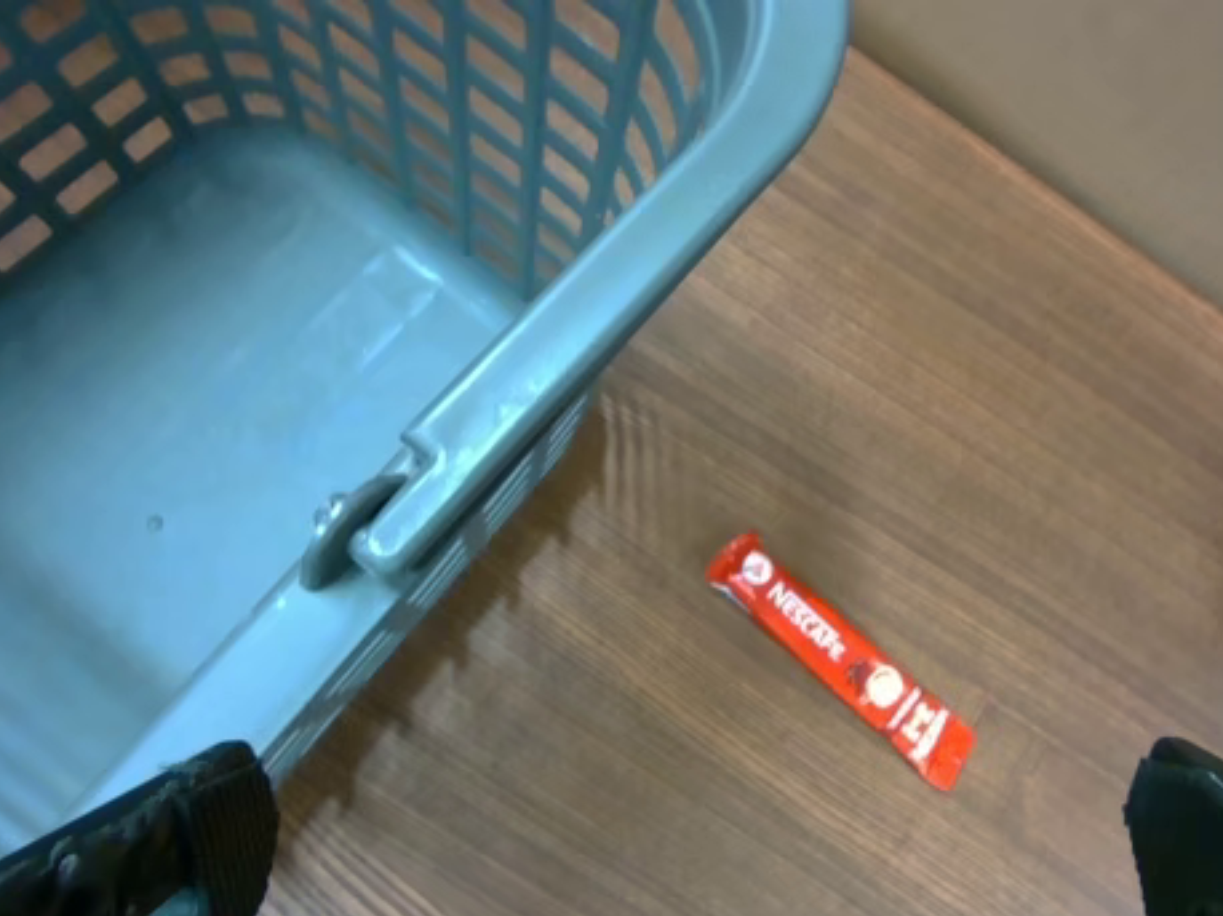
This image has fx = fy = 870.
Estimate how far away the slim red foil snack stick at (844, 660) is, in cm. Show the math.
Physical span ≈ 15.4 cm
Edge pixels: (725, 551), (960, 765)
Span in pixels = √((960 - 725)² + (765 - 551)²) = 318 px
Depth = focal length × physical span / span in pixels = 870 × 15.4 / 318 = 42.1 cm
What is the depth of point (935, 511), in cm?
45.5
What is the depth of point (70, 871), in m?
0.067
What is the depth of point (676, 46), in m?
0.239
